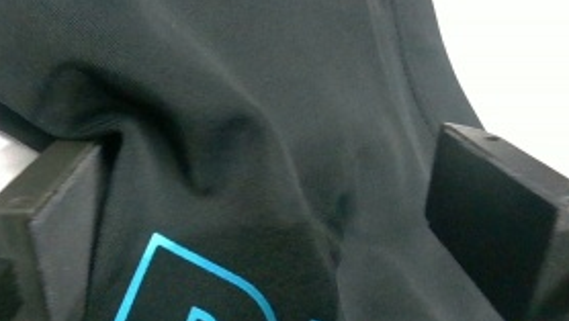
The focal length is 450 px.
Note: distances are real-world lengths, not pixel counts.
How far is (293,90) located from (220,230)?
0.148ft

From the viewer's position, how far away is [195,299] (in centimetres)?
8.6

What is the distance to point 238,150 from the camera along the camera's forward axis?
0.099 m

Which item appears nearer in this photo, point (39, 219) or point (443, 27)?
point (39, 219)

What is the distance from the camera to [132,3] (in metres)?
0.097

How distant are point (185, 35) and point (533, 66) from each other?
0.237 meters

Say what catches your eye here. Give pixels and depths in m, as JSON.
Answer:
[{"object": "cloth", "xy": [242, 111], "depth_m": 0.100}]

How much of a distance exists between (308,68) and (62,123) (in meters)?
0.066

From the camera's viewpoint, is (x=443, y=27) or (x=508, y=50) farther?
(x=508, y=50)

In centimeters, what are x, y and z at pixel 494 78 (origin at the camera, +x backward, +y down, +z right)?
(-23.8, -4.2, 10.7)

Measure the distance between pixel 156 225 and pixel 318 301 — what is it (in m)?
0.038

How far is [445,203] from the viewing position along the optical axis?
103 mm

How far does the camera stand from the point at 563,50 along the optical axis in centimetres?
30.9

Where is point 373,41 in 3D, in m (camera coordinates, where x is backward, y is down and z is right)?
(-0.140, -0.036, 0.027)

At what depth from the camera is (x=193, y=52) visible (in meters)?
0.101

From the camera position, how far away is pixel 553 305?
8.1cm

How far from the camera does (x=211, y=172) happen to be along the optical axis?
97 mm
